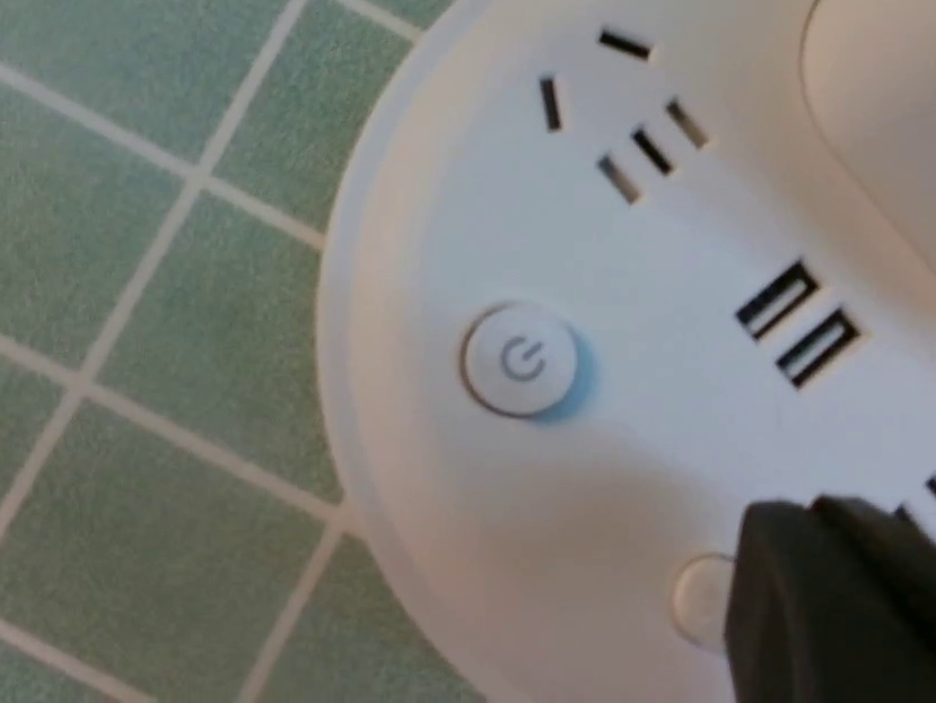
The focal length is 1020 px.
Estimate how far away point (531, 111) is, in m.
0.143
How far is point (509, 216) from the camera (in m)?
0.141
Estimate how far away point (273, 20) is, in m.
0.171
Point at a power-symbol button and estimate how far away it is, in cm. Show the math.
Position in the image: (519, 350)
Edge pixels: (462, 359), (577, 359)
Size in the image = 577 - 462 = 115 px
Physical size: about 1.6 cm
Distance from the camera = focal length * physical size / size in the image = 1020 * 1.6 / 115 = 14.2 cm
